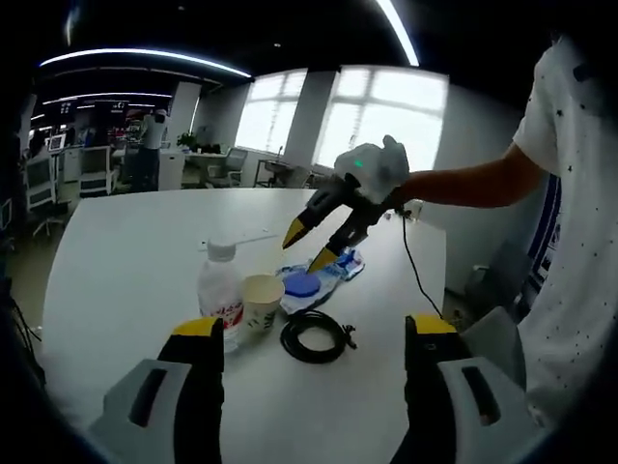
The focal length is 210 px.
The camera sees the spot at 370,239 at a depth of 90 centimetres.
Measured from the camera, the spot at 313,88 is 286 centimetres away.
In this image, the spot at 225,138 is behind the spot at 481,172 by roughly 421 centimetres.
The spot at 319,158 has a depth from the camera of 308 centimetres.
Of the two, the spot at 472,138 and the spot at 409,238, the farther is the spot at 472,138.
